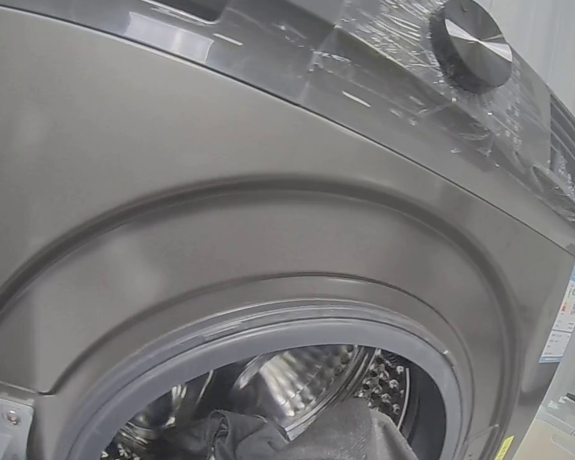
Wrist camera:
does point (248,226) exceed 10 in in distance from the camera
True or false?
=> false
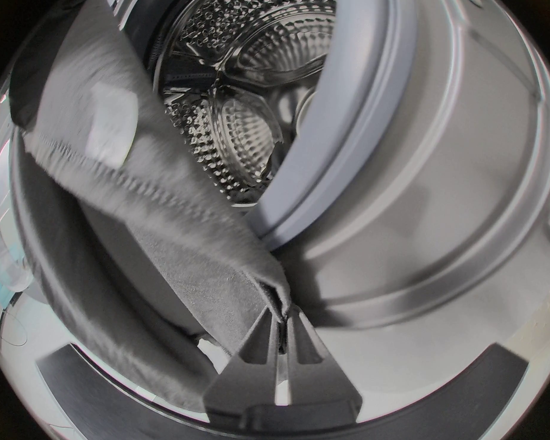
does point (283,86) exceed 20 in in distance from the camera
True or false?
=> false
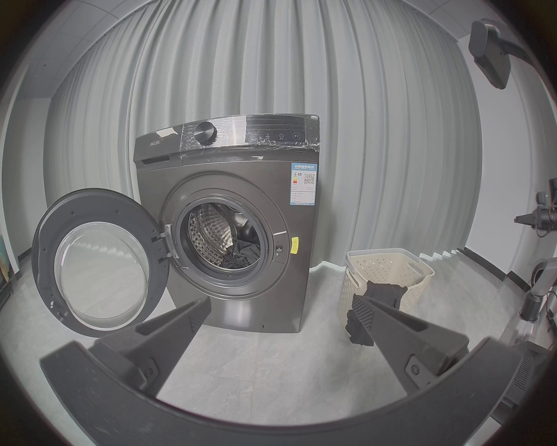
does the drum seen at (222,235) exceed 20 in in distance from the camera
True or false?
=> true
